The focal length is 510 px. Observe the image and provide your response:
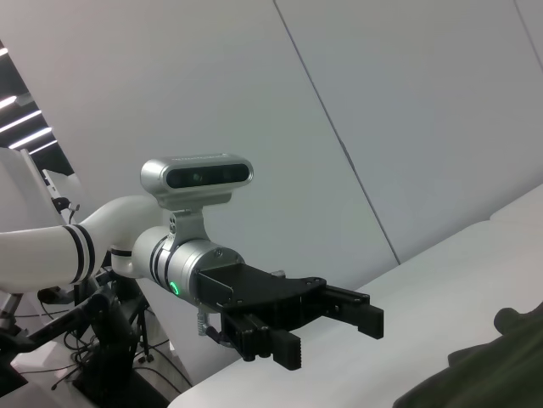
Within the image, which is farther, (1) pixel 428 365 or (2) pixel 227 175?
(1) pixel 428 365

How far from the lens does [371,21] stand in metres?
0.86

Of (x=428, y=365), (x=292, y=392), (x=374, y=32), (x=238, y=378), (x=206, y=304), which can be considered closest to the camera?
(x=206, y=304)

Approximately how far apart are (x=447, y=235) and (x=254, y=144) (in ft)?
1.25

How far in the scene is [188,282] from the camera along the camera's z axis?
0.43m

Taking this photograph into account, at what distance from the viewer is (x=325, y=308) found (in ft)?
1.27

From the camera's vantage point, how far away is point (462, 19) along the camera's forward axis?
0.89 meters

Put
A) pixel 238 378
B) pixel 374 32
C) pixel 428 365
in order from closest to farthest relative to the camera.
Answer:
pixel 428 365 < pixel 238 378 < pixel 374 32

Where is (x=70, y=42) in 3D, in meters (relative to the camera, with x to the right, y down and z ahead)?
(-0.314, -0.250, 0.794)

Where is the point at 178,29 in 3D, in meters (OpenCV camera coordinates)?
(-0.153, -0.278, 0.814)

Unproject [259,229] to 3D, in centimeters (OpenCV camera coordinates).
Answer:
(-2.9, 3.9, 86.6)

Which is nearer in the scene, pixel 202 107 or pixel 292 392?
pixel 292 392

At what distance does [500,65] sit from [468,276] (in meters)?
0.43

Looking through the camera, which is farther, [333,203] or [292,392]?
[333,203]

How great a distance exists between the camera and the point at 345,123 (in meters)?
0.88

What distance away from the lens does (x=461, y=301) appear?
0.64 meters

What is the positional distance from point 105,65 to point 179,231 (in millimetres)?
456

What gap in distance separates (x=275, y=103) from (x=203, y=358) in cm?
43.7

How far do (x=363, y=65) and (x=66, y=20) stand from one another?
475 mm

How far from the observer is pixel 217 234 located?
0.85 metres

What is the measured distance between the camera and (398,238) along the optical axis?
91.1cm

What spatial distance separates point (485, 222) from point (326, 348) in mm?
362

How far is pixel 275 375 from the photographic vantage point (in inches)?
27.63
